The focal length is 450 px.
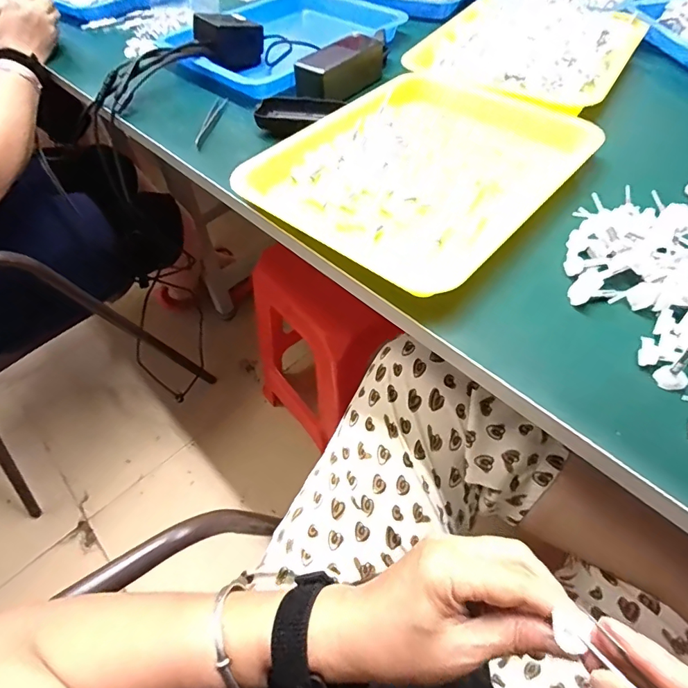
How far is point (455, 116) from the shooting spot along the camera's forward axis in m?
0.54

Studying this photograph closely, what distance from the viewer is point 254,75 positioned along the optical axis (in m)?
0.68

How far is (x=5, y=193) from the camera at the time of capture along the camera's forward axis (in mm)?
680

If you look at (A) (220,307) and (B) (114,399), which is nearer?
(B) (114,399)

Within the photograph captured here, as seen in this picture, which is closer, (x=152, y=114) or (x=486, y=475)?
(x=486, y=475)

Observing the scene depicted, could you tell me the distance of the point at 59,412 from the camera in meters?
1.19

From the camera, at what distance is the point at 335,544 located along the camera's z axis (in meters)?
0.43

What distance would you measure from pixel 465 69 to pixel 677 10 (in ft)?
1.23

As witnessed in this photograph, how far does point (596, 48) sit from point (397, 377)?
0.54 m

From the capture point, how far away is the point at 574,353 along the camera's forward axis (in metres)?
0.35

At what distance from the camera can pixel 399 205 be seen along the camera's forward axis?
43.7 cm

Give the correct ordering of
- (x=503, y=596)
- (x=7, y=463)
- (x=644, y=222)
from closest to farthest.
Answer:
(x=503, y=596) → (x=644, y=222) → (x=7, y=463)

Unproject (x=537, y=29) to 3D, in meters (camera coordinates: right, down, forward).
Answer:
(0.258, -0.420, 0.595)

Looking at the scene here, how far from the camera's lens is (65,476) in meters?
1.08

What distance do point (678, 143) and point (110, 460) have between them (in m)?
1.24

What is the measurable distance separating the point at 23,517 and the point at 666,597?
4.102 feet

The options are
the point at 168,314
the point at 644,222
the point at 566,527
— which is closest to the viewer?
the point at 644,222

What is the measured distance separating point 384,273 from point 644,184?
0.986ft

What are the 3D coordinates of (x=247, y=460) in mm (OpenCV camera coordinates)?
(-238, 289, 1102)

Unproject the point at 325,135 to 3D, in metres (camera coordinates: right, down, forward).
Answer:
(-0.020, -0.230, 0.491)

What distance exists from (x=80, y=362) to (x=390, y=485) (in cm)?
111.5

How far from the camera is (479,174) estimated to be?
1.526ft

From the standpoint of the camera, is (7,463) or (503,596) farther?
(7,463)
